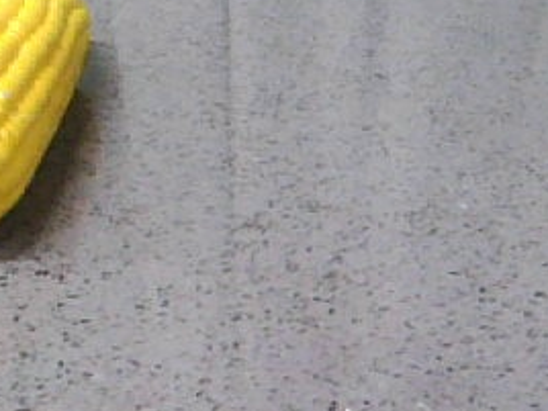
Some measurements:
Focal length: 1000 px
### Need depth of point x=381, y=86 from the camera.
16.0 in

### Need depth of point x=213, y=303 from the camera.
10.6 in

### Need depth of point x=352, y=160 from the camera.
13.7 in

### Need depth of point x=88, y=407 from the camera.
9.1 in

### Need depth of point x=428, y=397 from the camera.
9.2 in

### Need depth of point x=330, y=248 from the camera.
11.6 in

